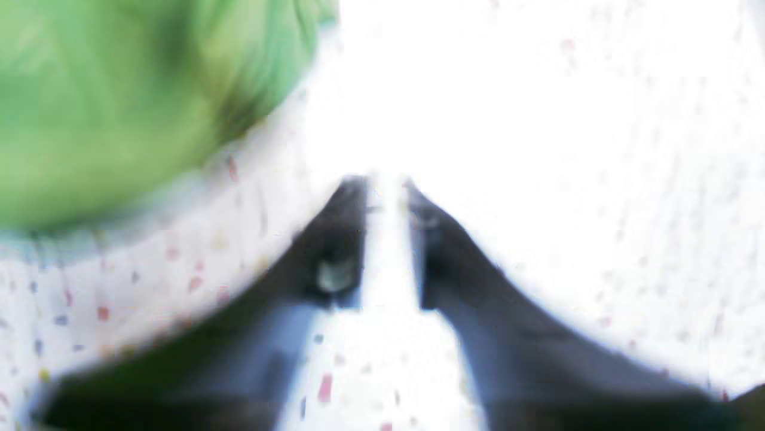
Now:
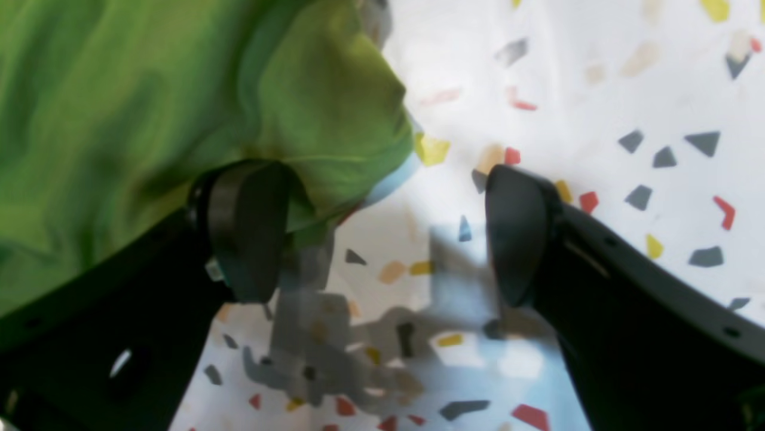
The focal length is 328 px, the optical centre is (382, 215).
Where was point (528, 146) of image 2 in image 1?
[449, 192]
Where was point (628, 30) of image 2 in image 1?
[491, 148]
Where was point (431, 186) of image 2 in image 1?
[402, 207]
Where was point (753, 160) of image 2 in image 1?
[536, 208]
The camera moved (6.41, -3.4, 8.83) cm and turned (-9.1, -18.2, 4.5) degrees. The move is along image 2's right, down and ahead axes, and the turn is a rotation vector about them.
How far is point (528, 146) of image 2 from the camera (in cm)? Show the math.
Match in image 1: (449, 192)
Lens distortion: small
Corrected for the turn = (449, 192) rotated by (9.1, 18.2, -4.5) degrees = (569, 121)
Shift in x = 569 − 528 = 41 px
Pixels from centre = 569 − 382 = 187 px
Depth = (focal length × move right − pixels from centre × move ahead) / shift = (328 × 6.41 − 187 × 8.83) / 41 = (2102.48 − 1651.21) / 41 = 451.27 / 41 = 11.0 cm
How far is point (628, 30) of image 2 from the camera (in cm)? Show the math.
Match in image 1: (491, 148)
Lens distortion: small
Corrected for the turn = (491, 148) rotated by (9.1, 18.2, -4.5) degrees = (626, 57)
Shift in y = 57 − 30 = 27 px
Pixels from centre = 57 − 215 = -158 px
Depth = (focal length × move down − pixels from centre × move ahead) / shift = (328 × (-3.4) − (-158) × 8.83) / 27 = (-1115.2 − (-1395.14)) / 27 = 279.94 / 27 = 10.4 cm
